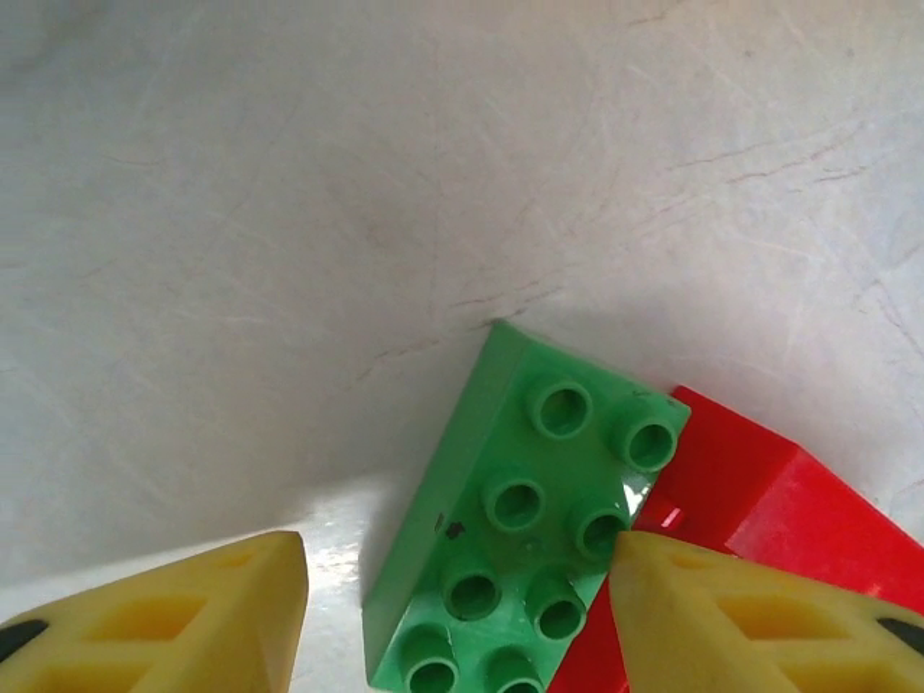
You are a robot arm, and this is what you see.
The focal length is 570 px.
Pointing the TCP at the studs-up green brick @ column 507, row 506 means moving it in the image up.
